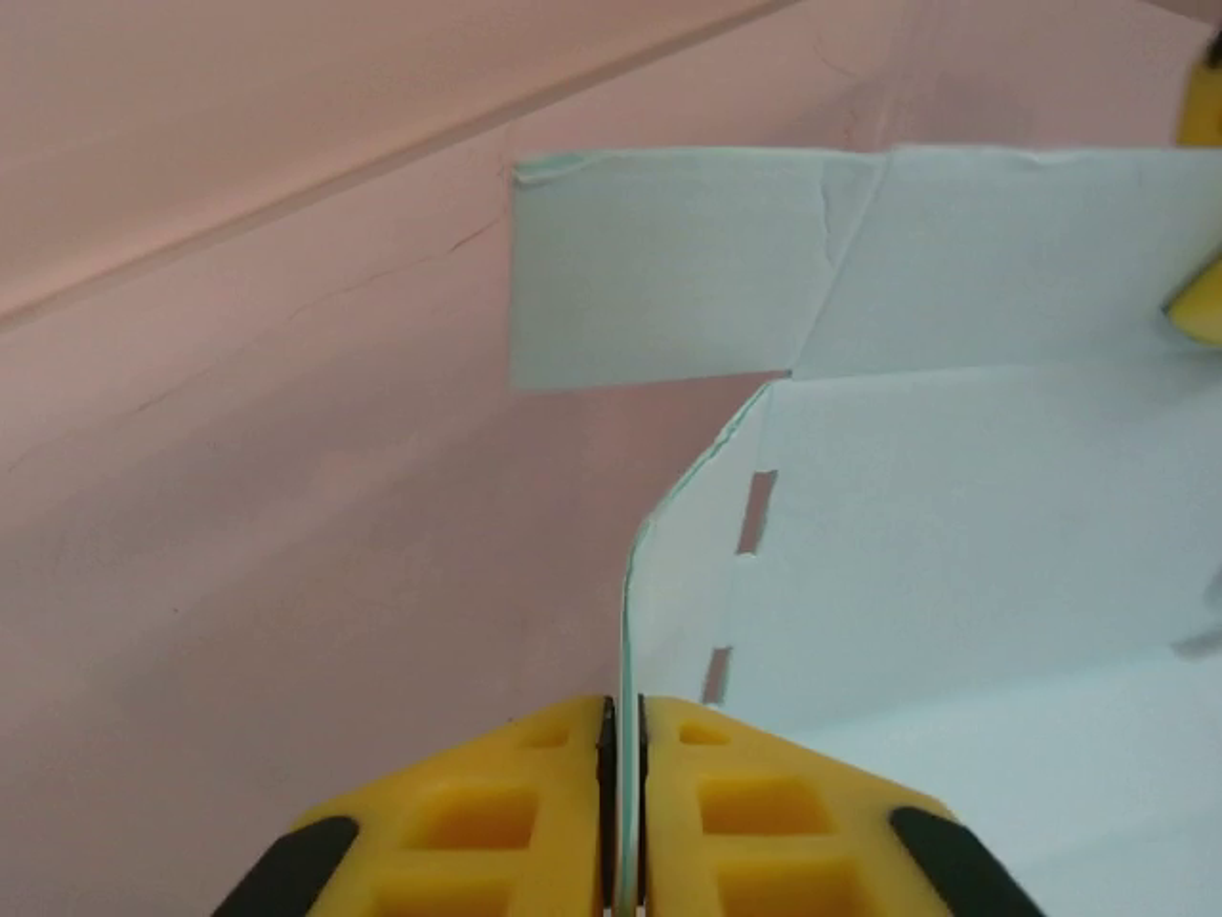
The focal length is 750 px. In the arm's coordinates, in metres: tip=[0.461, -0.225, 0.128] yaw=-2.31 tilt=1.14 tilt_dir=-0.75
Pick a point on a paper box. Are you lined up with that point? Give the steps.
Paper box: at (978, 554)
Spot straight below the gripper: (612, 896)
Offset right in the image ≈ 0.077 m
Offset up in the image ≈ 0.053 m
Image right, in the arm's axes = (cos(yaw), sin(yaw)) = (cos(-2.31), sin(-2.31)) = (-0.674, -0.739)
Image up, in the arm's axes = (-sin(yaw), cos(yaw)) = (0.739, -0.674)
Move = offset right · image right + offset up · image up = 0.077 · (-0.674, -0.739) + 0.053 · (0.739, -0.674) = (-0.013, -0.093) m
New position = tip + move = (0.461, -0.225) + (-0.013, -0.093) = (0.448, -0.318) m
Length of the move = √((-0.013)² + (-0.093)²) = 0.094 m
Lined up (within 0.02 m)? 0.094 ≥ 0.02, so no
